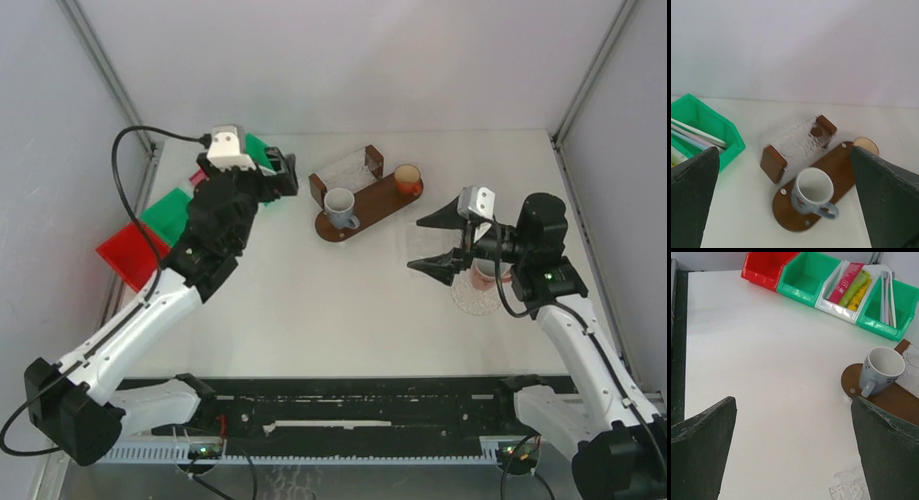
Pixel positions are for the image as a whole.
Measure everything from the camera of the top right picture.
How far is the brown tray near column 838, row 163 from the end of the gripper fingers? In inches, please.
17.0 in

